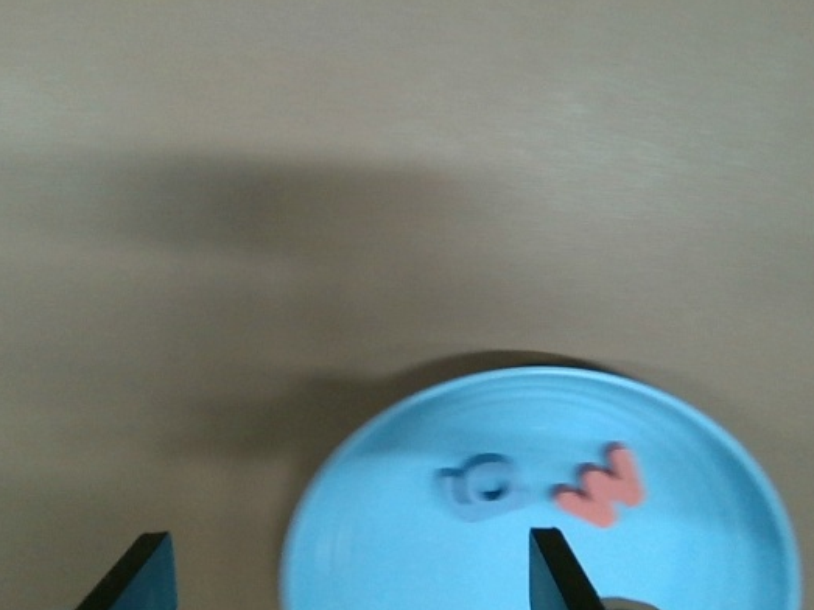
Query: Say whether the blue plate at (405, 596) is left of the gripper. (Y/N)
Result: N
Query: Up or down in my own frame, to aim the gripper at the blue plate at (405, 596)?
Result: down
